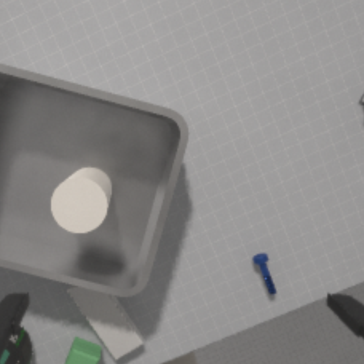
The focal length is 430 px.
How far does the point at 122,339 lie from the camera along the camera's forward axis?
1.057 ft

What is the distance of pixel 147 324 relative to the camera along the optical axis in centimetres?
33.8

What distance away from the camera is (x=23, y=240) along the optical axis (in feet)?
1.027

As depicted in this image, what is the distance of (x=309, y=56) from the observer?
1.084 ft

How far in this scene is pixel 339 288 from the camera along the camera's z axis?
0.354 m

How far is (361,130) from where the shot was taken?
1.121ft

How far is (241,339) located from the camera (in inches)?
45.13
